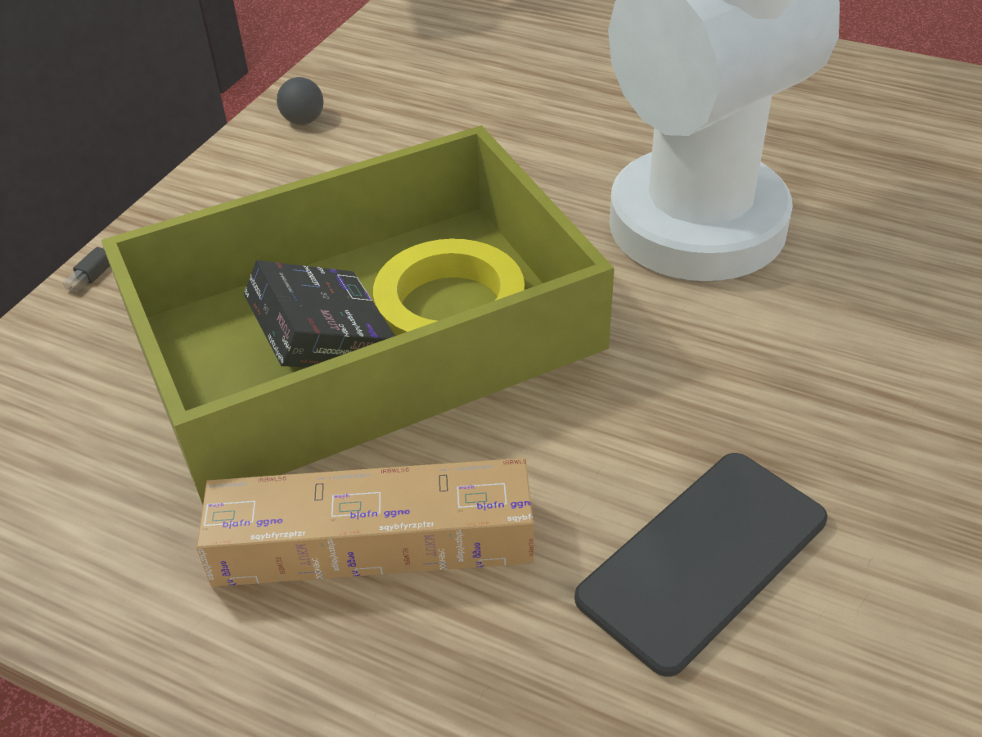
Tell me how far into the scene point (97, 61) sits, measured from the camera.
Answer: 130.5 cm
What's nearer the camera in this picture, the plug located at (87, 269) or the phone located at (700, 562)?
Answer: The phone
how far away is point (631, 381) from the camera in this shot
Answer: 74.9 cm
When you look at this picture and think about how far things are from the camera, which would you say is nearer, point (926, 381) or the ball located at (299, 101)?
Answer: Point (926, 381)
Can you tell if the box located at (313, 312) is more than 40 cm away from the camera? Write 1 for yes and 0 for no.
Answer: 1
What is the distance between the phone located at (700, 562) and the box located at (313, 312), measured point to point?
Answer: 30.2 cm
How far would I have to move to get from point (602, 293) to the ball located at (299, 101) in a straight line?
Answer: 38.8 cm
